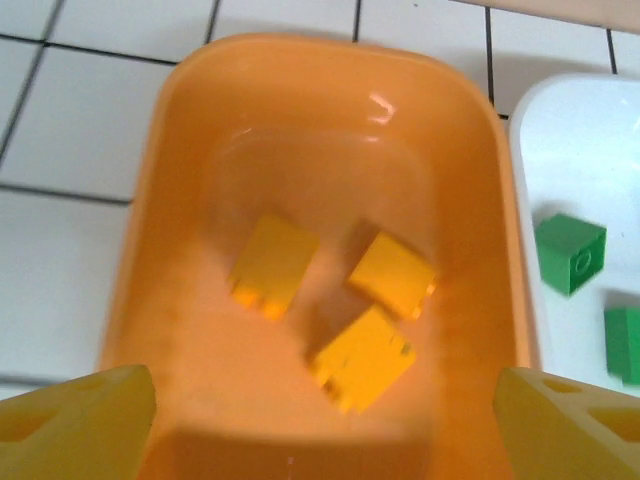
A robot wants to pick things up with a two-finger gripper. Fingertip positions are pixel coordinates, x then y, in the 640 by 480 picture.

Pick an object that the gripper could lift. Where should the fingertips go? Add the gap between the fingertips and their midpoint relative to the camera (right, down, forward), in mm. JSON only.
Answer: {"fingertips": [[319, 319], [391, 403]], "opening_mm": 55, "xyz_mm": [19, 60, 202]}

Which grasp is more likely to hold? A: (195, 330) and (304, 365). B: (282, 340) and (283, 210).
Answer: B

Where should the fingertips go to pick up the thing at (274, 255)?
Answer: [[229, 251], [320, 296]]

